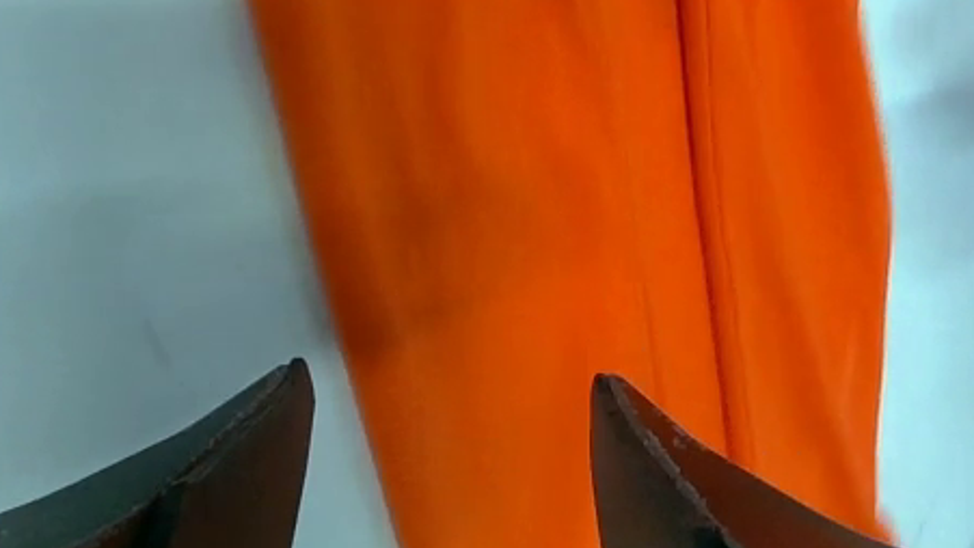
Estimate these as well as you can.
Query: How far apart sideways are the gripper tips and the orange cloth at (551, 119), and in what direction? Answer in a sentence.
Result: The left/right displacement of the orange cloth at (551, 119) relative to the tool tip is 23 mm to the right.
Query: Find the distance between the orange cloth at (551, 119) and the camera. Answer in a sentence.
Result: The orange cloth at (551, 119) is at a depth of 221 mm.
